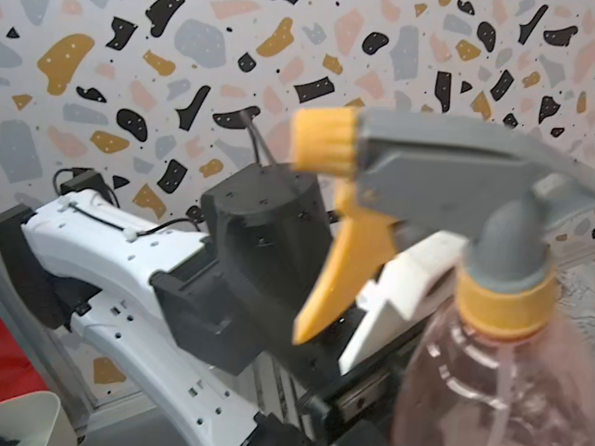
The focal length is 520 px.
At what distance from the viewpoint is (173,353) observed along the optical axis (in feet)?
1.711

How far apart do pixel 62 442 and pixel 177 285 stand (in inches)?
19.33

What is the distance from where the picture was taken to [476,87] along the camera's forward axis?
0.759 meters

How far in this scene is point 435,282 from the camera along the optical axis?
7.95 inches

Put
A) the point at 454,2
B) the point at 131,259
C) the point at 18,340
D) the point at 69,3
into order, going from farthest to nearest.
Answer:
the point at 18,340 → the point at 454,2 → the point at 69,3 → the point at 131,259

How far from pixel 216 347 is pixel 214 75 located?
43.4cm

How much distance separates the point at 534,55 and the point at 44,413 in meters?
0.842

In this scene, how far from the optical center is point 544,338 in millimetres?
149

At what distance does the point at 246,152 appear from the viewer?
0.748 m

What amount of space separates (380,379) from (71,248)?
0.991 feet

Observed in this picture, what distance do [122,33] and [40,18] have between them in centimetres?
7.9

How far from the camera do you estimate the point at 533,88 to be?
77.0 centimetres

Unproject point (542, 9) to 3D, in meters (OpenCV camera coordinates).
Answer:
(0.368, -0.300, 0.721)

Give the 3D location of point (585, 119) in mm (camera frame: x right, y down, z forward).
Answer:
(492, -167, 802)

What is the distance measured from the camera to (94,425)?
810 millimetres

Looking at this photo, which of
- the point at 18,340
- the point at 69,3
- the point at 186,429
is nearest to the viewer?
the point at 186,429

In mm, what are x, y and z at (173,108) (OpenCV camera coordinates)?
(-146, -135, 712)

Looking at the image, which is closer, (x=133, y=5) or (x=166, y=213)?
(x=133, y=5)

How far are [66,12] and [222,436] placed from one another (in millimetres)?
465

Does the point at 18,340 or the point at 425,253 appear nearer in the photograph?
the point at 425,253

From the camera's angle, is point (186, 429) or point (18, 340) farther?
point (18, 340)

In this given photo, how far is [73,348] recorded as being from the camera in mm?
798

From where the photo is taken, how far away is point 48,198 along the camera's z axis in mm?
727
